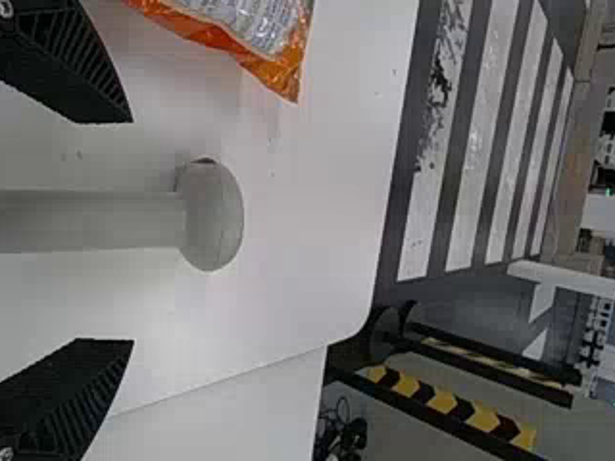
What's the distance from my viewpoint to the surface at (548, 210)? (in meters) 5.59 meters
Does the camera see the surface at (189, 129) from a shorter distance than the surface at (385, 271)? yes
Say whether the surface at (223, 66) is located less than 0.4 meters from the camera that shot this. yes
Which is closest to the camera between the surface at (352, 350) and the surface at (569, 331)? the surface at (352, 350)
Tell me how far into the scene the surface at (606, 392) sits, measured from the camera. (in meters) 11.86 meters
